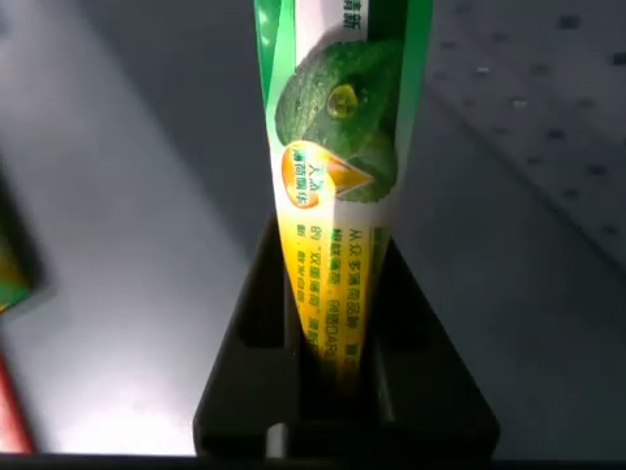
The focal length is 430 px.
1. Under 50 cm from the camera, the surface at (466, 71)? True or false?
True.
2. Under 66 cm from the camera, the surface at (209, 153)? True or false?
True.
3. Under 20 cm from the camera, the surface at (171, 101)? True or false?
False.
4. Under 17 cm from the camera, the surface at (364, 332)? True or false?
True.
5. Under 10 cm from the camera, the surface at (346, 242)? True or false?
True.
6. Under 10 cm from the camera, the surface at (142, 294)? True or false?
False.
